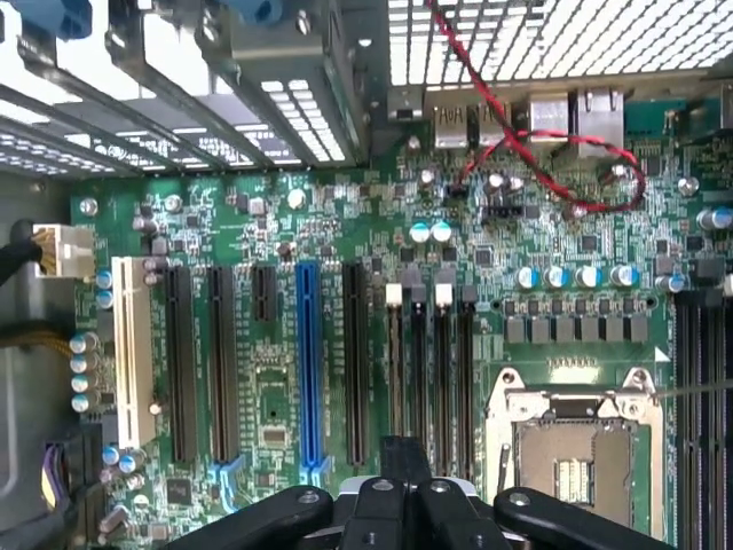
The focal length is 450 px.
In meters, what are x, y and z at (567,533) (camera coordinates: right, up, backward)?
(0.037, -0.046, -0.081)

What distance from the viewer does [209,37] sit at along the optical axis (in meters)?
0.095

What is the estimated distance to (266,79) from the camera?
10.7 centimetres

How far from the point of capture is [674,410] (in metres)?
0.196

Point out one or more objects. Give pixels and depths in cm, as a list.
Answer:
- board [343, 230]: 20.6 cm

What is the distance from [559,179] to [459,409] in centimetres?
11.1

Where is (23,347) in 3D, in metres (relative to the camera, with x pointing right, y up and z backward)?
(-0.150, -0.030, -0.195)

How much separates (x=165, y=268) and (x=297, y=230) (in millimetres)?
62

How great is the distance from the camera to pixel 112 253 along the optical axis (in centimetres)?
21.3

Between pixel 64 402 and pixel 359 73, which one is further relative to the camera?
pixel 64 402

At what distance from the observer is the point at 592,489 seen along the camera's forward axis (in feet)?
0.653

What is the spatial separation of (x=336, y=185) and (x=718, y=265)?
168mm

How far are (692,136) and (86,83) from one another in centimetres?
21.9

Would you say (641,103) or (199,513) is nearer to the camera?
(641,103)

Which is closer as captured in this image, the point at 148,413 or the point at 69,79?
the point at 69,79

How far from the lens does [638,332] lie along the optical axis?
0.191 metres

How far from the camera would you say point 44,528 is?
0.513 ft

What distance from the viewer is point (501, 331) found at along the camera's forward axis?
20.2 centimetres
